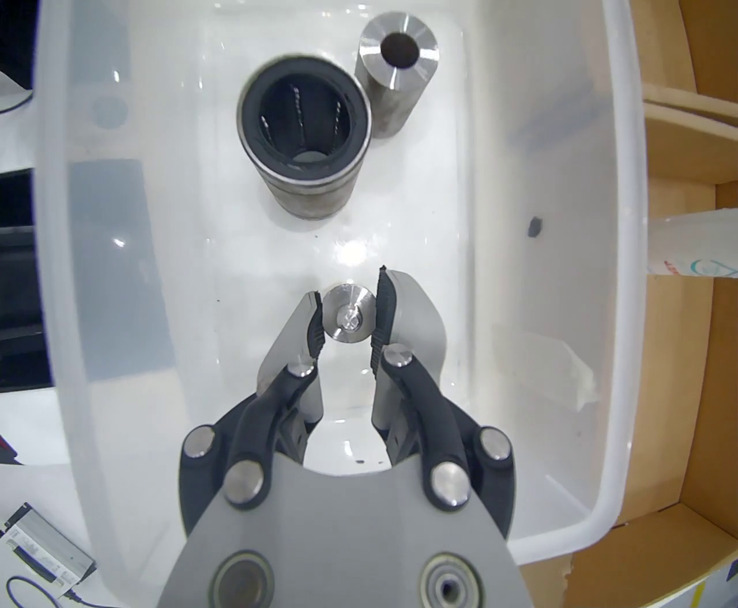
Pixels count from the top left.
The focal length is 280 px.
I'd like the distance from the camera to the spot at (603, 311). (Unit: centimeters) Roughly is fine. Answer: 10 centimeters
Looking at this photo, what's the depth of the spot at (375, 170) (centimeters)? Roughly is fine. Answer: 18 centimeters
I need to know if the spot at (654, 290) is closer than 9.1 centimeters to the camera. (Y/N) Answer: N
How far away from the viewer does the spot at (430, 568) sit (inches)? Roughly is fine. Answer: 2 inches
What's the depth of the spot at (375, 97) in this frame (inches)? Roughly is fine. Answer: 5 inches
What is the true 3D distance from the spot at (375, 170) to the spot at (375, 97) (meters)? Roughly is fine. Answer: 0.05 meters
